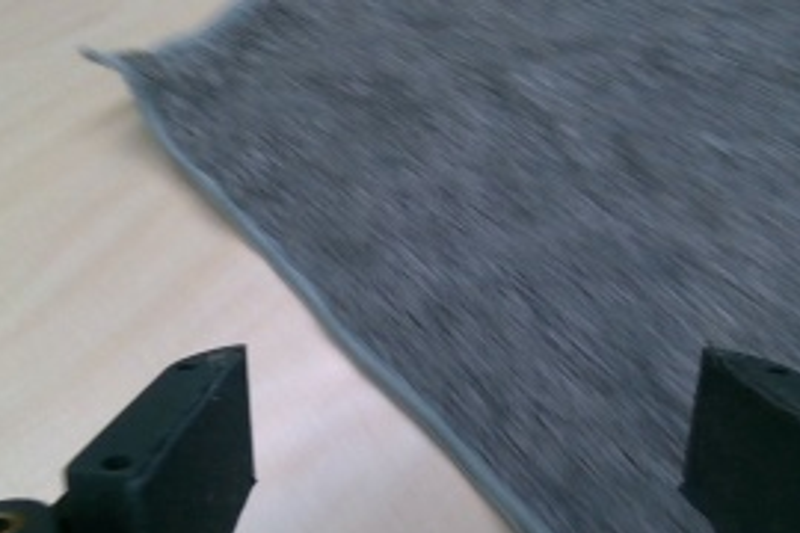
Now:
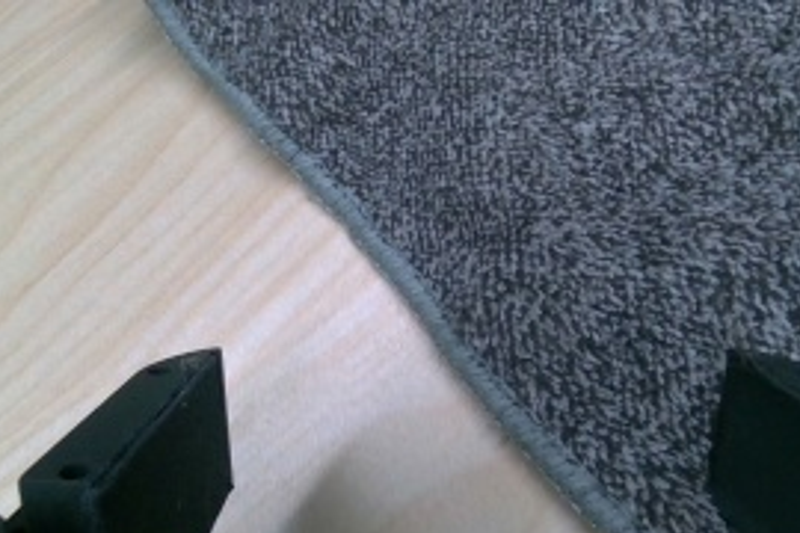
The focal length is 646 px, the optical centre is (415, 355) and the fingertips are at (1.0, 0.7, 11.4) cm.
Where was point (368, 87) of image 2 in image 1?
[291, 180]
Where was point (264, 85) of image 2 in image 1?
[222, 172]
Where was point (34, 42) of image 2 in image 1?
[50, 150]
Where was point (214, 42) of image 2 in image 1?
[188, 144]
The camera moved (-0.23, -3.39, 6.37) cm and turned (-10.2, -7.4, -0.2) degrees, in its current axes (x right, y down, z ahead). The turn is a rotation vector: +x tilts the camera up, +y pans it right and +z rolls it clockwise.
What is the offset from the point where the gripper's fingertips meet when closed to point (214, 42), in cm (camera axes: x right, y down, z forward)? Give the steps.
Same point in image 1: (188, 144)
Lens distortion: small
Without the rotation = (188, 144) rotated by (10.2, 7.4, 0.2) degrees = (266, 18)
Disparity in x = 266 − 214 = 52 px
Pixels from centre = 266 − 415 = -149 px
Depth = (focal length × move right − pixels from centre × move ahead) / disparity = (646 × (-0.23) − (-149) × 6.37) / 52 = (-148.58 − (-949.13)) / 52 = 800.55 / 52 = 15.4 cm
Right of the camera = (x − centre x) × depth / focal length = (214 − 415) × 15.4 / 646 = -4.8 cm
Down from the camera = (y − centre y) × depth / focal length = (42 − 355) × 15.4 / 646 = -7.5 cm
Offset = (right, down, depth) − fingertips = (-4.8, -7.5, 15.4) − (1.0, 0.7, 11.4) = (-5.8, -8.2, 4.0) cm
Is that point where the fingertips would close? no
